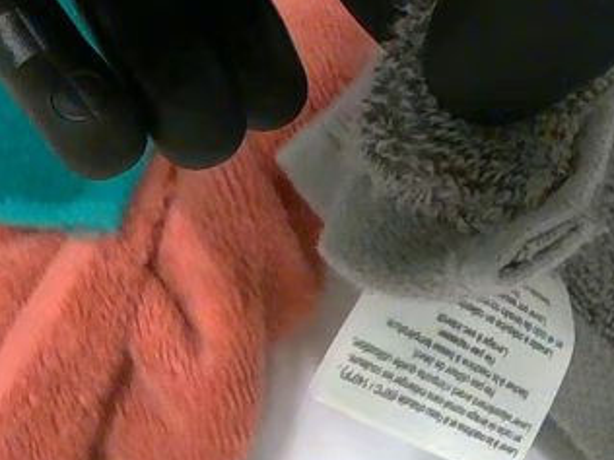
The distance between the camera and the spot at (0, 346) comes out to 0.205m.
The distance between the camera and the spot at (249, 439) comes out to 0.196m.
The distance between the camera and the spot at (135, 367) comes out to 0.203m.
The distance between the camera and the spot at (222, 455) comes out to 0.193m.
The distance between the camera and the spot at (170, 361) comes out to 0.192m.
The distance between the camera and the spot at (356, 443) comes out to 0.205m.
